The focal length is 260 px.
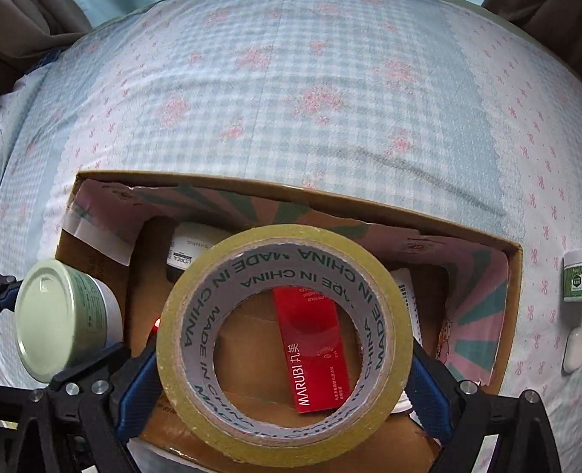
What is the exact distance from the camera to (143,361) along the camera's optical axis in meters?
0.076

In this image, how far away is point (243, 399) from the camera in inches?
7.54

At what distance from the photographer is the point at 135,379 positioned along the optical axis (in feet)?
0.219

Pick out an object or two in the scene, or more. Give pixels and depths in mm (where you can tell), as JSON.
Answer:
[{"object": "red MARUBI box", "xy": [312, 351], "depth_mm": 164}, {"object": "open cardboard box", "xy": [514, 291]}]

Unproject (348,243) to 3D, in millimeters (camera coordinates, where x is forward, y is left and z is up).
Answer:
(105, -24, -3)

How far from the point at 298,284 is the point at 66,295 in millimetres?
119

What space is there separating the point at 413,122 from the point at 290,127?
123 mm

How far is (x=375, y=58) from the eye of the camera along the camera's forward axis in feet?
0.803

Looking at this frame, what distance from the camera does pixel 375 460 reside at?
11.9cm

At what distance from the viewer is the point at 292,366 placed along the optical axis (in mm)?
164

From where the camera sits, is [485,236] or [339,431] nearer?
[339,431]

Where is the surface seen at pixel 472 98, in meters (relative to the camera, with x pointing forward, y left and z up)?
(0.222, -0.215, 0.170)

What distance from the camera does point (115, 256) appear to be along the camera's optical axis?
0.198 m

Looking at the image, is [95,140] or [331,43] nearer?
[331,43]

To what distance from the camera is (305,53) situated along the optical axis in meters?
0.256

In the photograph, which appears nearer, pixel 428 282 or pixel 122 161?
pixel 428 282

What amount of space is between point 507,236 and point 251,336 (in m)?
0.267

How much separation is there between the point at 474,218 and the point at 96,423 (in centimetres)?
28.8
